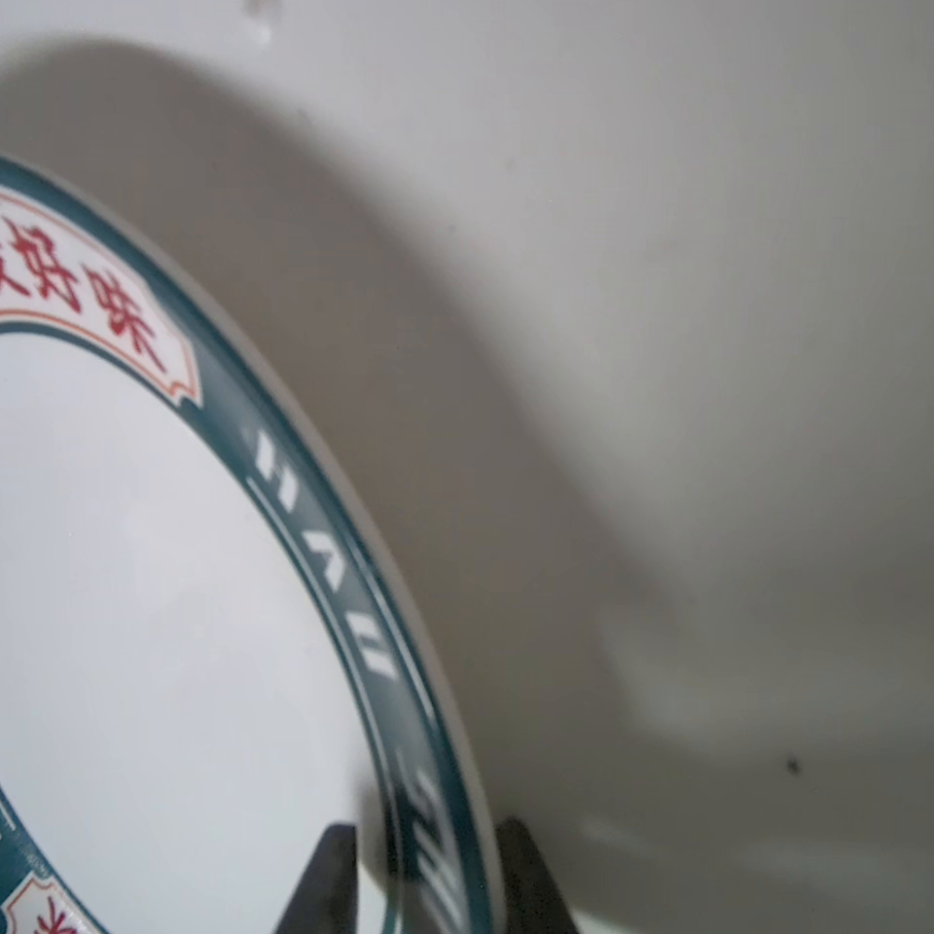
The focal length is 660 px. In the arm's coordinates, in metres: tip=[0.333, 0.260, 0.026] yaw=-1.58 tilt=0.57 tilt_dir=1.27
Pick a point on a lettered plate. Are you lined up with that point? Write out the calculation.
Lettered plate: pixel (126, 639)
Spot straight below the gripper: (417, 856)
Gap right in the picture ≈ -0.056 m
Gap up in the picture ≈ 0.017 m
Picture right, in the arm's axes = (cos(yaw), sin(yaw)) = (cos(-1.58), sin(-1.58)) = (-0.009, -1.000)
Picture up, in the arm's axes = (-sin(yaw), cos(yaw)) = (1.000, -0.009)
Move = gap right × picture right + gap up × picture up = -0.056 × (-0.009, -1.000) + 0.017 × (1.000, -0.009) = (0.018, 0.056) m
Goal = tip + move = (0.333, 0.260) + (0.018, 0.056) = (0.351, 0.316) m
Length of the move = √(0.018² + 0.056²) = 0.059 m
Lined up (within 0.02 m)? 0.059 ≥ 0.02, so no
